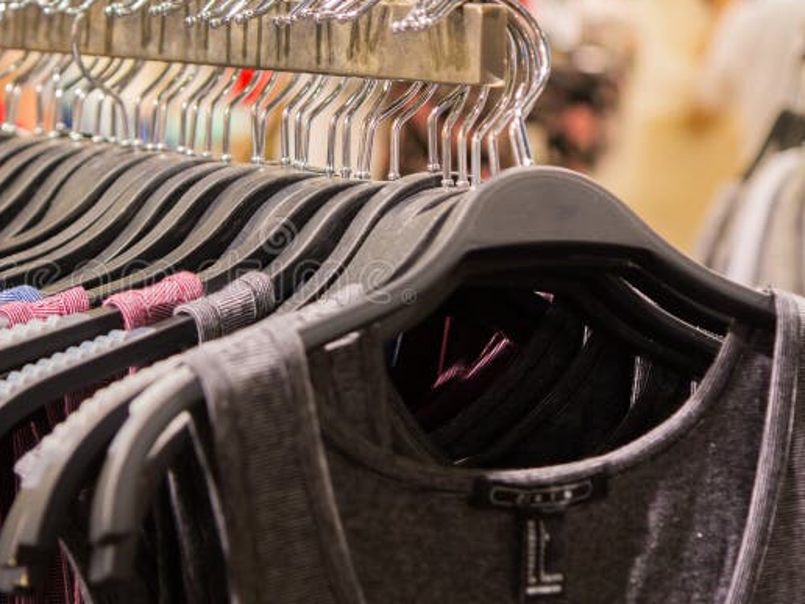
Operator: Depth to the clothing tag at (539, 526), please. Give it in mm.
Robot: about 858 millimeters
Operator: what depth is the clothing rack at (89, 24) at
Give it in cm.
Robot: about 114.5 centimeters
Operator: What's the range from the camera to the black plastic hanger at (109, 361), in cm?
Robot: about 87.0 centimeters
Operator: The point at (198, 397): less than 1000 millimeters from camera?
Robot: yep
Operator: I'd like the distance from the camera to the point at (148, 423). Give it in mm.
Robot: about 792 millimeters
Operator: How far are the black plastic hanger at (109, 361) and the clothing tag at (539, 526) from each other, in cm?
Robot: about 17.8 centimeters
